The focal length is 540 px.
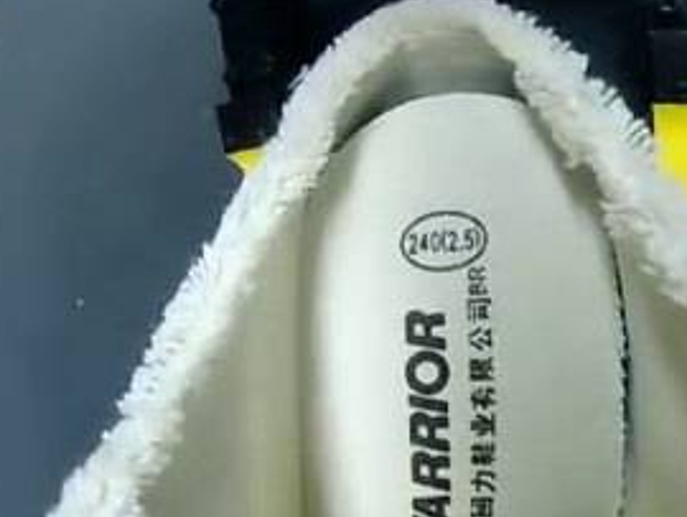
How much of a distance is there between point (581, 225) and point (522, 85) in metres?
0.029

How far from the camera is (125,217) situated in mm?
191

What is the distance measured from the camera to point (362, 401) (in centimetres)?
10.3

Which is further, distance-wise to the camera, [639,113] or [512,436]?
[639,113]

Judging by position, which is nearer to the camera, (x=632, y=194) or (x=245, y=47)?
(x=632, y=194)

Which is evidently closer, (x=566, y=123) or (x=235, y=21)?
(x=566, y=123)

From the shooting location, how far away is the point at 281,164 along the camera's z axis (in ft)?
0.319

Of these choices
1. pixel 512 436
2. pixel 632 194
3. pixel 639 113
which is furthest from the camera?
pixel 639 113

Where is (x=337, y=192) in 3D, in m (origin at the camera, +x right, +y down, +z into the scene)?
(-0.002, -0.013, 0.110)

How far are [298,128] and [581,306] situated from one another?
0.203 feet

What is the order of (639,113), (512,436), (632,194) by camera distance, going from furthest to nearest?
(639,113)
(512,436)
(632,194)

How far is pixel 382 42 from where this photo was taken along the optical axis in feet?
0.320

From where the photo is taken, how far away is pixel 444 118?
0.344ft

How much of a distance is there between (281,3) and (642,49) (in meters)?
0.090

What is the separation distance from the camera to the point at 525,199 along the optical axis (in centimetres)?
9.7

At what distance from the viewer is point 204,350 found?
0.267 ft

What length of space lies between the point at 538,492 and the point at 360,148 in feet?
0.250

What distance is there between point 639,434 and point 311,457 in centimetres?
6.5

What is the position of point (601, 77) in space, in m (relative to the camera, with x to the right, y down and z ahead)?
(0.061, -0.048, 0.119)

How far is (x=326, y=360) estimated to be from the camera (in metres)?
0.107

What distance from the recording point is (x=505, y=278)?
9.7 cm

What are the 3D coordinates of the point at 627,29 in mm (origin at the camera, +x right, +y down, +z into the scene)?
(68, -64, 119)

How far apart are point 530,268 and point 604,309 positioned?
16 millimetres
